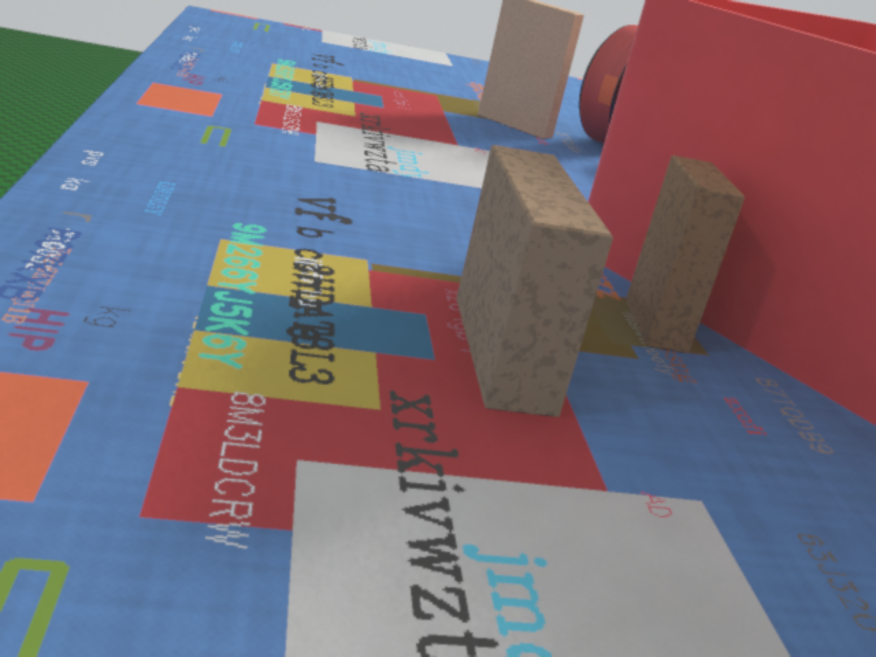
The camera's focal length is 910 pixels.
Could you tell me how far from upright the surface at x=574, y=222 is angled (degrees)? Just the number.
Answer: 89
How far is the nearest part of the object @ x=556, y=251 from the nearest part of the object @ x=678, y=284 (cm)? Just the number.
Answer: 5
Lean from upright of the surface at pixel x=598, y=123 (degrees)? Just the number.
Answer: 34
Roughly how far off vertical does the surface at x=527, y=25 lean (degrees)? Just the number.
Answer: 0
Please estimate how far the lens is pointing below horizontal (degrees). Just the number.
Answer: 26
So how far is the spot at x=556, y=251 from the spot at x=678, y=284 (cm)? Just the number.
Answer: 10
